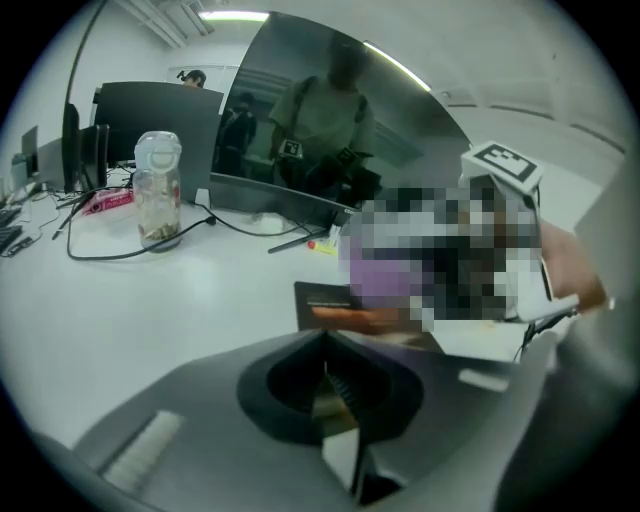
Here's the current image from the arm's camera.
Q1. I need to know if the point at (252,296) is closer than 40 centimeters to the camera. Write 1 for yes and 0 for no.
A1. 1

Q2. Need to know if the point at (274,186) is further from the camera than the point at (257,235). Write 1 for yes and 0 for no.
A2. 0

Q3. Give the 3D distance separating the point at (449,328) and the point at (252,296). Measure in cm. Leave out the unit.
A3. 39.3

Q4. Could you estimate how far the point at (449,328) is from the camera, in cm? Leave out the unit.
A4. 25.7

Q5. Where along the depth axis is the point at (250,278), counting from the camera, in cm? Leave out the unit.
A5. 21.3

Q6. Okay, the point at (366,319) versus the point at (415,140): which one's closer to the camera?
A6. point at (366,319)

